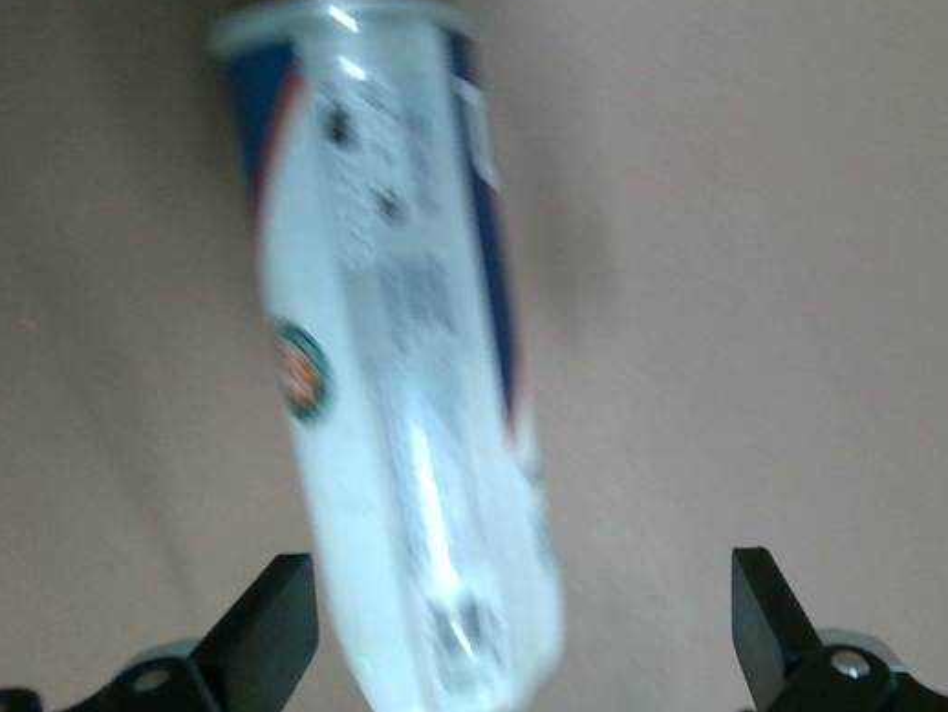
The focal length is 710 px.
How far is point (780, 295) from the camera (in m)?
0.273
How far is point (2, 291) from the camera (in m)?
0.242
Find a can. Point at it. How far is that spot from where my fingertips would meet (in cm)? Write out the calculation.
Where the fingertips would meet: pixel (525, 562), depth ≈ 16.4 cm
Can: pixel (354, 83), depth ≈ 17.0 cm
Ahead = object depth - fingertip depth = 17.0 - 16.4 = 0.6 cm
Right of the fingertips ≈ -4.2 cm
Down from the fingertips ≈ -11.3 cm
Total distance = √(ahead² + right² + down²) = √(0.6² + (-4.2)² + (-11.3)²) = 12.1 cm
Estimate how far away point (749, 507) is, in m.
0.283
